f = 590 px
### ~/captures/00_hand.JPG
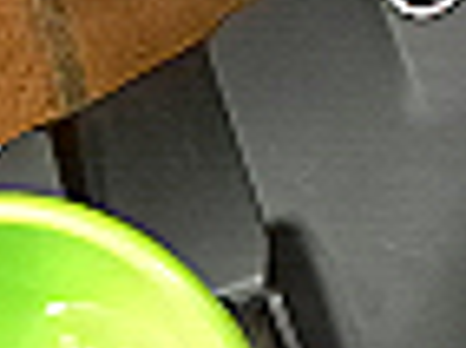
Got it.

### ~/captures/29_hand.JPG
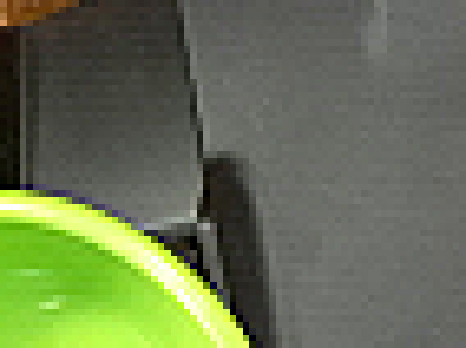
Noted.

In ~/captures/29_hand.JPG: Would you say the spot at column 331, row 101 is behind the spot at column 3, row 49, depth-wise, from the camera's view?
no
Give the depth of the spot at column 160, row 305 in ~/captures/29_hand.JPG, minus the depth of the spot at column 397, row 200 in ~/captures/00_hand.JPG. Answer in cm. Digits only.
-33.2
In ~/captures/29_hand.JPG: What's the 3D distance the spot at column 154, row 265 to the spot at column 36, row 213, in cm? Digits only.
2.7
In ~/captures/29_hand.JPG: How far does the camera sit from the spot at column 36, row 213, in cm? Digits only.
12.0
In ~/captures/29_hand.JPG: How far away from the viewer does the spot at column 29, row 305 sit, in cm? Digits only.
14.9
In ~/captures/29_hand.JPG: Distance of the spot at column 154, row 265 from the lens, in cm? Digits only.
12.0
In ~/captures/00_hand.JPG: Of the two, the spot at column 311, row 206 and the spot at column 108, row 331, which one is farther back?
spot at column 311, row 206
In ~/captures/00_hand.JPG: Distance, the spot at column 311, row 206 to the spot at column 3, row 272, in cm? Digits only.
36.0
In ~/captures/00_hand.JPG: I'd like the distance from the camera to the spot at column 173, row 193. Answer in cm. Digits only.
57.3
